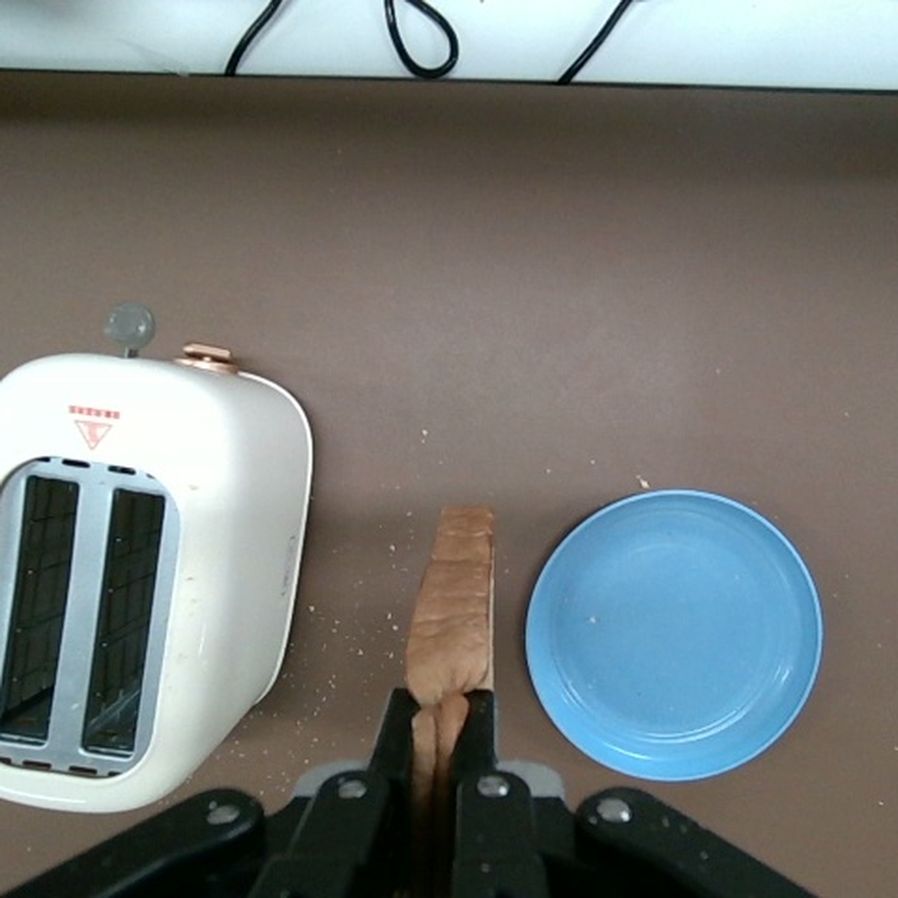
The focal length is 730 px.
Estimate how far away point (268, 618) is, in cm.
43.4
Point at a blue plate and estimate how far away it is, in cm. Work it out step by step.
Location: (676, 631)
Opposite edges: (528, 635), (822, 635)
Span in the image = 822 - 528 = 294 px
Real span ≈ 19.8 cm
Distance = focal length * real span / span in the image = 730 * 19.8 / 294 = 49.2 cm
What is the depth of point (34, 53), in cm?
48.9
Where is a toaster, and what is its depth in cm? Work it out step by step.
Location: (124, 560)
Opposite edges: (87, 811), (146, 360)
Span in the image = sqrt((146 - 87)^2 + (811 - 360)^2) = 455 px
Real span ≈ 21.7 cm
Distance = focal length * real span / span in the image = 730 * 21.7 / 455 = 34.8 cm
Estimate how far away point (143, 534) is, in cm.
37.3
